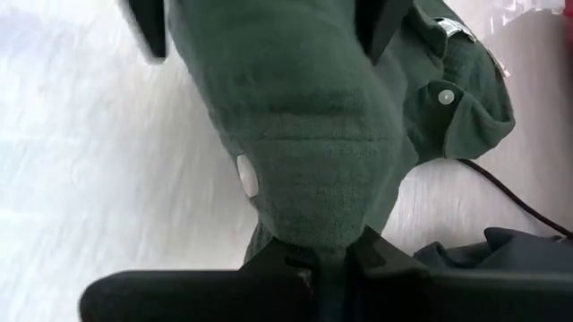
Estimate the camera's range to the surface at <509, 269>. Tell me briefly.
Answer: Roughly 0.187 metres from the viewpoint.
Does the surface at <76, 253> or the surface at <286, 159> sit farther from the camera? Answer in a sentence.
Answer: The more distant is the surface at <76, 253>.
So how far away from us is the surface at <342, 128> in this picture? Answer in a sentence.
Answer: Its depth is about 0.081 metres.
Who is nearer to the camera, the surface at <491, 64> or the surface at <72, 301>? Tell me briefly.
Answer: Closer: the surface at <72, 301>
Range to the surface at <150, 206>? Tell me briefly.
Answer: 0.216 metres, roughly.
Tell me the distance between the surface at <72, 301> and the surface at <150, 206>. Answer in a sentence.
Answer: It's about 0.078 metres.
